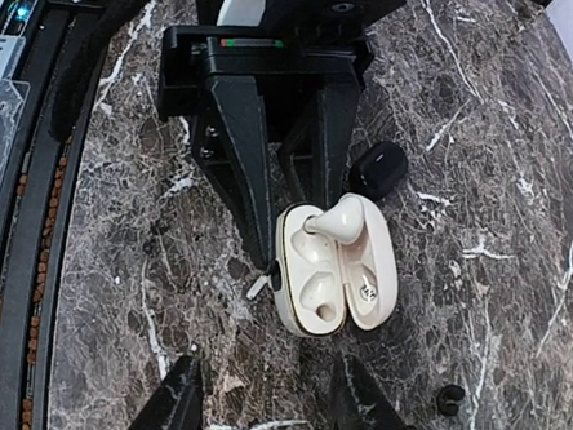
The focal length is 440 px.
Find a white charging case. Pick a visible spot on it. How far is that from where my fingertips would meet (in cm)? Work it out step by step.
Where the fingertips would meet: at (266, 375), depth ~ 9.4 cm
White charging case: at (352, 278), depth ~ 16.3 cm
Ahead = object depth - fingertip depth = 16.3 - 9.4 = 6.9 cm
Right of the fingertips ~ 3.3 cm
Down from the fingertips ~ -0.3 cm
Straight-line distance = sqrt(ahead**2 + right**2 + down**2) = sqrt(6.9**2 + 3.3**2 + (-0.3)**2) = 7.7 cm
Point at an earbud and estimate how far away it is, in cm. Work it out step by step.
Location: (342, 224)
Edges: (330, 236), (343, 197)
Size in pixels = sqrt((343 - 330)**2 + (236 - 197)**2) = 41 px
True size ~ 1.5 cm
Depth = focal length * true size / size in pixels = 440 * 1.5 / 41 = 16.1 cm
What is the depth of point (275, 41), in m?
0.191
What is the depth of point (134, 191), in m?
0.328
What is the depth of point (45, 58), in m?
0.360
